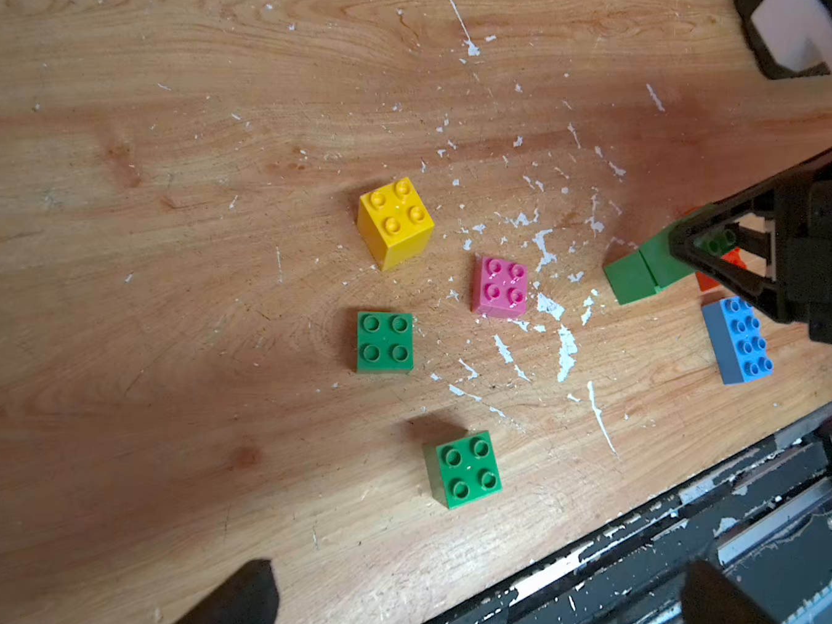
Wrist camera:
To reach the yellow cube located at x=396, y=225, the blue brick located at x=733, y=325 would have to move horizontally in the image, toward the left.
Looking at the gripper, you'd find the pink cube located at x=499, y=294 off to the right in this shot.
Sliding the yellow cube located at x=396, y=225 over to the blue brick located at x=733, y=325 would move it in the image in this vertical direction: down.
